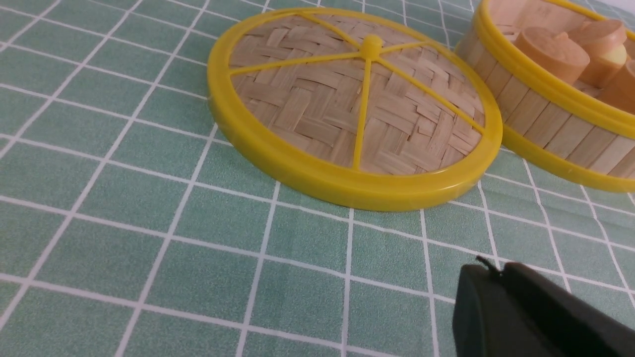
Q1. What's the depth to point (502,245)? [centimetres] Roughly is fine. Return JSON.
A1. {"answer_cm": 28}

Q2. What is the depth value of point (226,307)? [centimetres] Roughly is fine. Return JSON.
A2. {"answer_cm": 21}

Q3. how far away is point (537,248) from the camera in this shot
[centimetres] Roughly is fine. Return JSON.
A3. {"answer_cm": 29}

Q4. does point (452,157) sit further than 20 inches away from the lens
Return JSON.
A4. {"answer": false}

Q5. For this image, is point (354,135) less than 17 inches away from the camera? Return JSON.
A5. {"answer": true}

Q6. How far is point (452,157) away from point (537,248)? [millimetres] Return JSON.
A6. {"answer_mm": 81}

